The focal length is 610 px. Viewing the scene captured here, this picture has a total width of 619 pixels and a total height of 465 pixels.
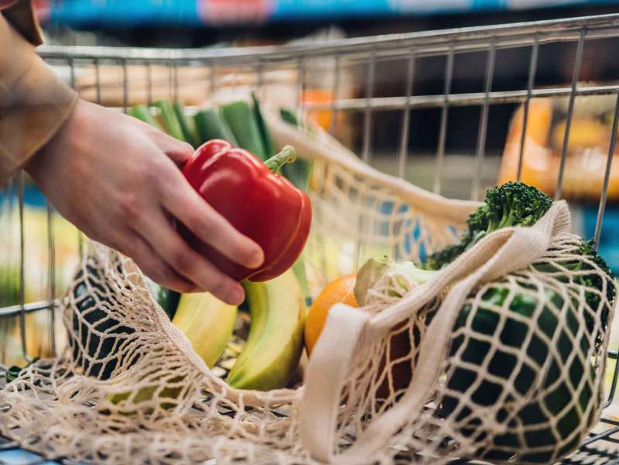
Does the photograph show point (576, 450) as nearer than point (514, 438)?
No

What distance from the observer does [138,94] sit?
1042 mm

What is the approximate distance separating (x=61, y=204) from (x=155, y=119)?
0.51 metres

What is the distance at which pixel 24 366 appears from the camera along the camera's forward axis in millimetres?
755

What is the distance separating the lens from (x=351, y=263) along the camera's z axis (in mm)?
1009

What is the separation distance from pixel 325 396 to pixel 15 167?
0.30m

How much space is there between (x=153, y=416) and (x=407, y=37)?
0.58m

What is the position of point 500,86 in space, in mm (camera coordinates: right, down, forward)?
(483, -369, 1546)

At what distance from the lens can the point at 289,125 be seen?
102 centimetres

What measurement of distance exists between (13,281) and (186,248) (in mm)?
505

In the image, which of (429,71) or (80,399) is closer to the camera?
(80,399)

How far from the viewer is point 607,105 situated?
3.58ft

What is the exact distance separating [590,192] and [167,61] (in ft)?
3.06

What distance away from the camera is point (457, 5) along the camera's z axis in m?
1.56

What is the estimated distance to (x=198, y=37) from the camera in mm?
1643

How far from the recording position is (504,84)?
151 cm

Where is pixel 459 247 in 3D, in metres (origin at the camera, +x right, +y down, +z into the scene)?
(0.18, 0.02, 0.75)

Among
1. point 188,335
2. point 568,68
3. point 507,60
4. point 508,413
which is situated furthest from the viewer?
point 507,60

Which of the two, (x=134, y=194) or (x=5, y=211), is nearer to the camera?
(x=134, y=194)

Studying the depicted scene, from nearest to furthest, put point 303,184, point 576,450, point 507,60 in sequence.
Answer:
1. point 576,450
2. point 303,184
3. point 507,60

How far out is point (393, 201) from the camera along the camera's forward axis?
902 millimetres

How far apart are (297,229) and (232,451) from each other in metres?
0.19

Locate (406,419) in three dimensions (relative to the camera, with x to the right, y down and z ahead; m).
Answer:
(0.07, 0.13, 0.43)
